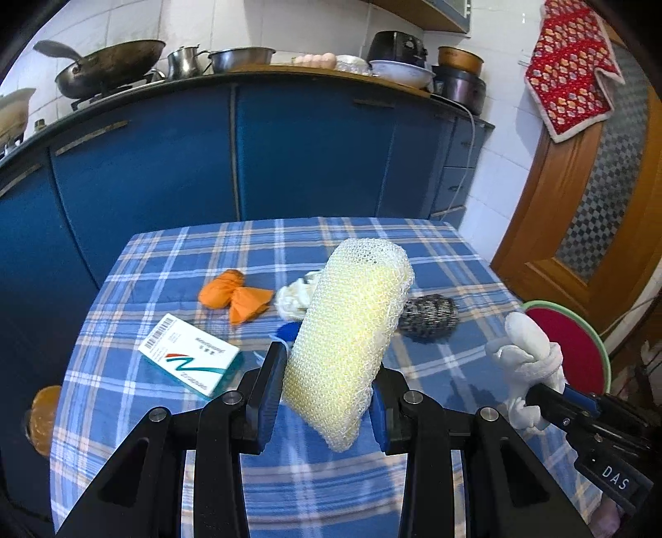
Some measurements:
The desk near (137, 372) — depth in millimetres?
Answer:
Depth: 180 mm.
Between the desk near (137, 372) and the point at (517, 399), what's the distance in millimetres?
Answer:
That's roughly 310 mm.
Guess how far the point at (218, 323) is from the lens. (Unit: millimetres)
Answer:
234 mm, roughly.
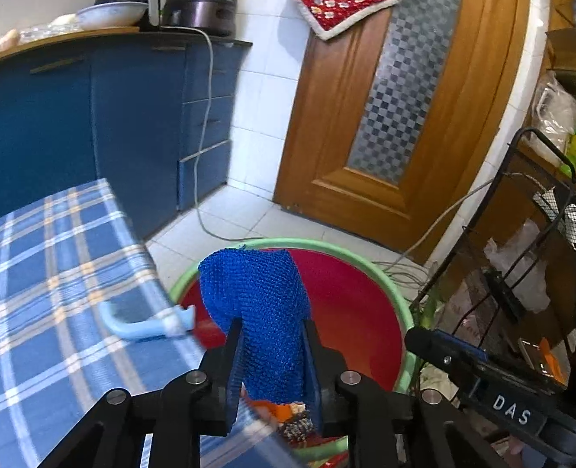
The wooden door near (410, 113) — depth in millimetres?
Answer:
Depth: 939 mm.
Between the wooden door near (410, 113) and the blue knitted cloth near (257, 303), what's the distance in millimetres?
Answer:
That's roughly 1116 mm.
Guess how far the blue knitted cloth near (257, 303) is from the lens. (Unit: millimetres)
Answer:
107 mm, roughly.
